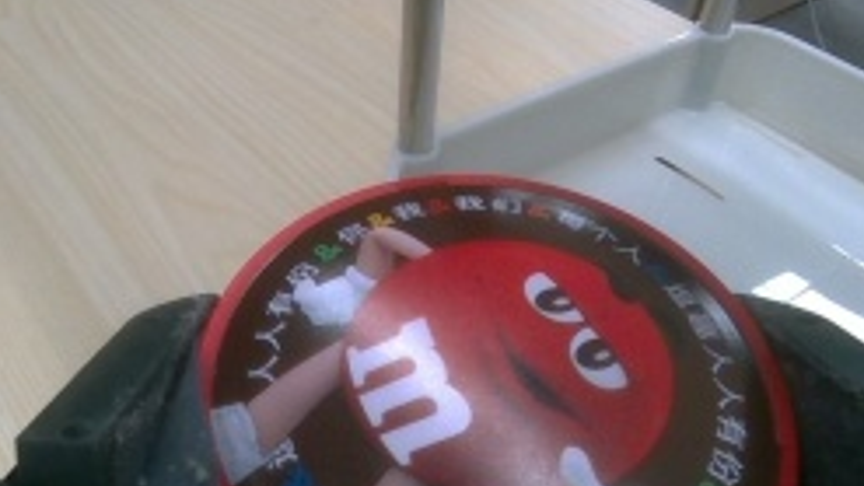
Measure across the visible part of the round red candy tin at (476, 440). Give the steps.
Physical size ~ 6.0 cm
Edges: (215, 440), (792, 440)
Size in pixels = 792 - 215 = 577 px
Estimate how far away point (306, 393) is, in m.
0.080
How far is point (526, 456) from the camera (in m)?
0.077
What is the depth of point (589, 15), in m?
0.486
